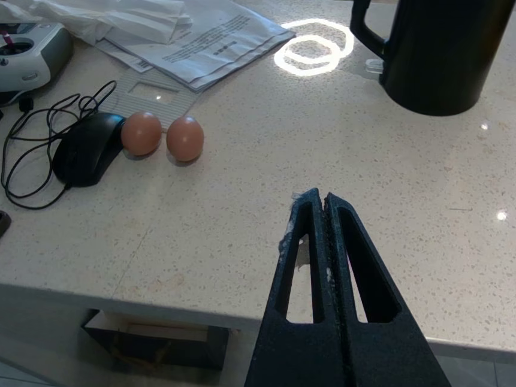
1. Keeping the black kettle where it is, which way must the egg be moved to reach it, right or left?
right
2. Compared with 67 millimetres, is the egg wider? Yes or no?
no
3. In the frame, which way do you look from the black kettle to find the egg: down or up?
down
